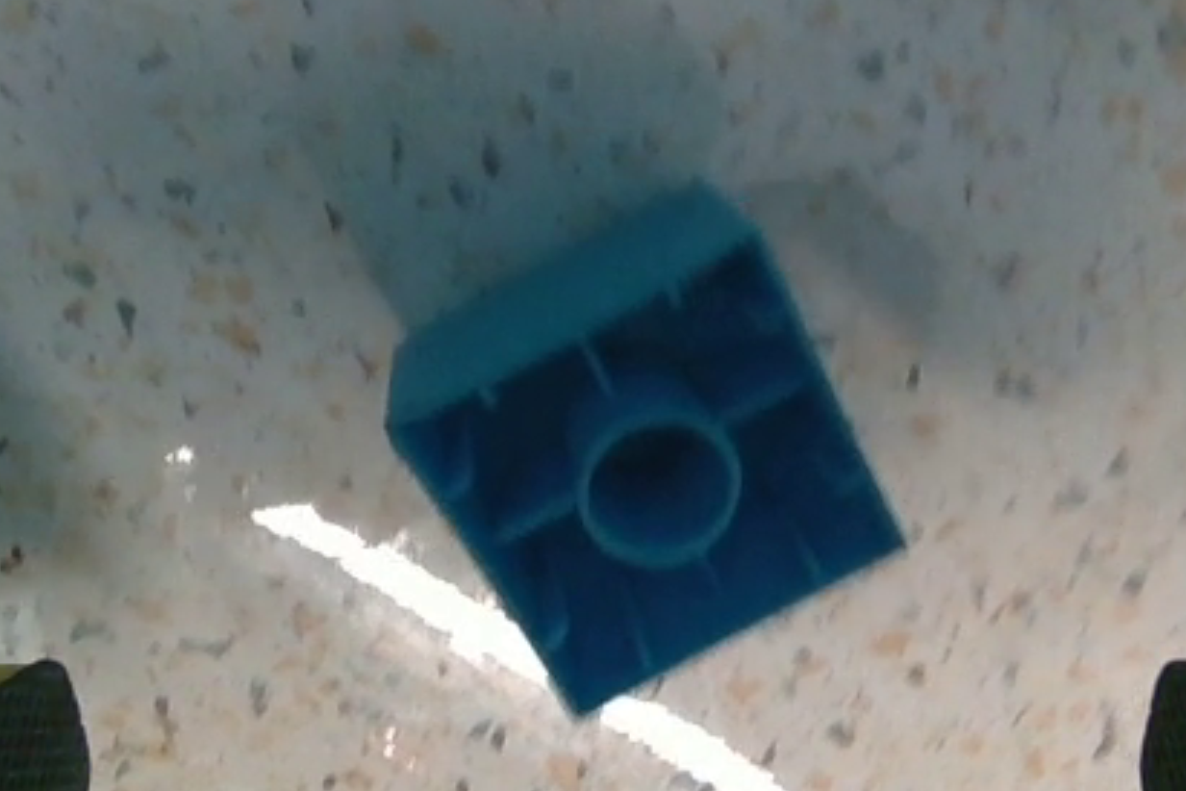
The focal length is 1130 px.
the blue lego width, estimated	3.1 cm
range to the blue lego	8.7 cm
